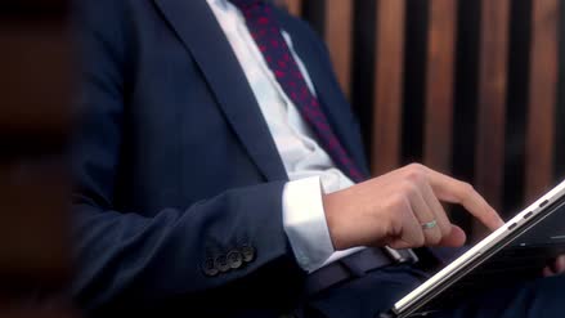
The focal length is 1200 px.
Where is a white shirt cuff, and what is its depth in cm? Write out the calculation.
Location: (306, 223)
Endpoints: (299, 179), (314, 269)
Size in pixels = √((314 − 299)² + (269 − 179)²) = 91 px
True size ≈ 8.5 cm
Distance = focal length × true size / size in pixels = 1200 × 8.5 / 91 = 112.1 cm
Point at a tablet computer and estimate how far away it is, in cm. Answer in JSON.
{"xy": [547, 228], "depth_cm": 110.1}
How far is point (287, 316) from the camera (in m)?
1.147
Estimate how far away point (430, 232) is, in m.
1.111
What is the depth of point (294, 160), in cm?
138.9
